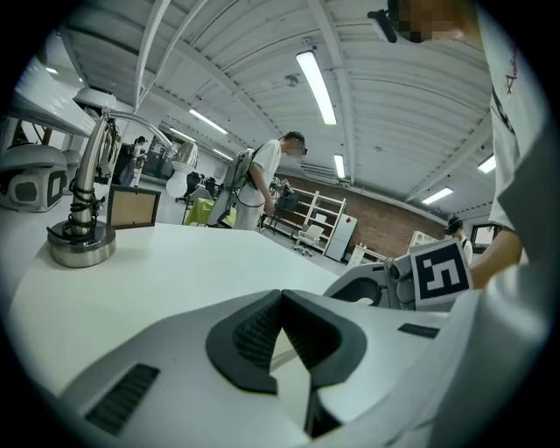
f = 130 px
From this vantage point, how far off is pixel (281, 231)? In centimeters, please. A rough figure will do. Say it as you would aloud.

four hundred eighty-one centimetres

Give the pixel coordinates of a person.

(262, 179)

